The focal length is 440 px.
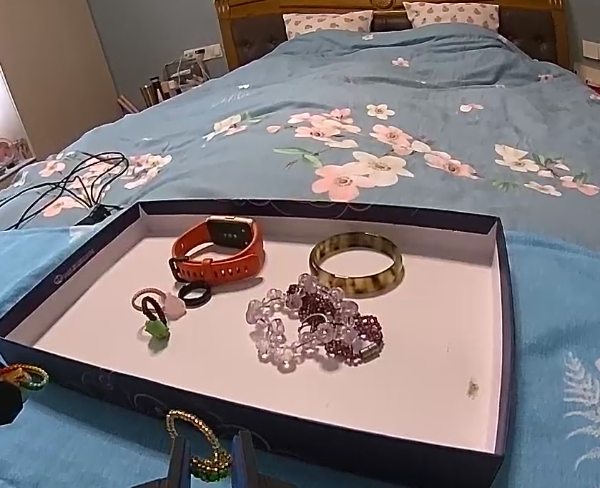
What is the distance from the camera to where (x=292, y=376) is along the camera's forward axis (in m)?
0.216

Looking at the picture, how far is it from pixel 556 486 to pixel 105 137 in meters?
1.339

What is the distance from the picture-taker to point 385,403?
19.4 centimetres

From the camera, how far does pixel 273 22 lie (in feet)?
6.954

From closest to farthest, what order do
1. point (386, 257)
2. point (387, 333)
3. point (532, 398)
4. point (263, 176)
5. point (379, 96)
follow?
1. point (532, 398)
2. point (387, 333)
3. point (386, 257)
4. point (263, 176)
5. point (379, 96)

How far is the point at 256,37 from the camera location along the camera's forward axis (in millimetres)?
2210

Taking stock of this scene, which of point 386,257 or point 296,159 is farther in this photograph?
point 296,159

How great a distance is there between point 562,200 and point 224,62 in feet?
7.469

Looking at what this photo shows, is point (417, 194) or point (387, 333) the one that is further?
point (417, 194)

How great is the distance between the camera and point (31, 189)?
91.5cm

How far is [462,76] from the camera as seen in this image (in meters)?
1.414

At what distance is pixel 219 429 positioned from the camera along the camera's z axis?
0.179m

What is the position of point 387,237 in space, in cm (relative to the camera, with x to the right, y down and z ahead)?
(6.3, -0.6, 31.0)

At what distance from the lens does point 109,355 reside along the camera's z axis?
9.62 inches

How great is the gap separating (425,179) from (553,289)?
34.1 cm

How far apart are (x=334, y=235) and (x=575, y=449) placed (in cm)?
20.9

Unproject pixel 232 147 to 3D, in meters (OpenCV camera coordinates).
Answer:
(-0.102, -0.157, 0.693)
